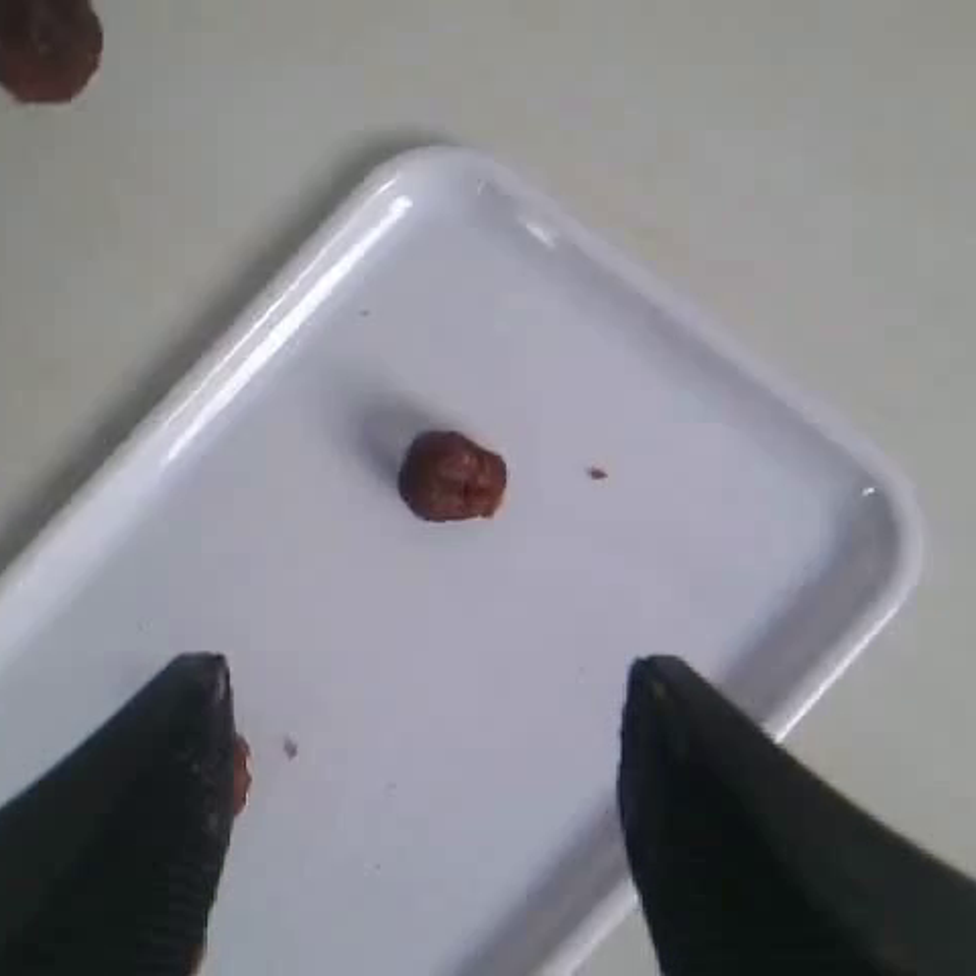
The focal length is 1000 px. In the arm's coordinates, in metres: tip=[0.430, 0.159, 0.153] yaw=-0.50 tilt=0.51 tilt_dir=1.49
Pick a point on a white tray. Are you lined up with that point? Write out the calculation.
White tray: pixel (440, 665)
Going straight down, the gripper lands at: (546, 623)
Error right in the image ~ -0.031 m
Error up in the image ~ -0.012 m
Image right, in the arm's axes = (cos(yaw), sin(yaw)) = (cos(-0.50), sin(-0.50)) = (0.878, -0.479)
Image up, in the arm's axes = (-sin(yaw), cos(yaw)) = (0.479, 0.878)
Move = error right * image right + error up * image up = -0.031 * (0.878, -0.479) + (-0.012) * (0.479, 0.878) = (-0.033, 0.004) m
Target = tip + move = (0.430, 0.159) + (-0.033, 0.004) = (0.397, 0.163) m
Distance to move = sqrt((-0.033)**2 + 0.004**2) = 0.033 m
Lined up (within 0.02 m)? 0.033 >= 0.02, so no
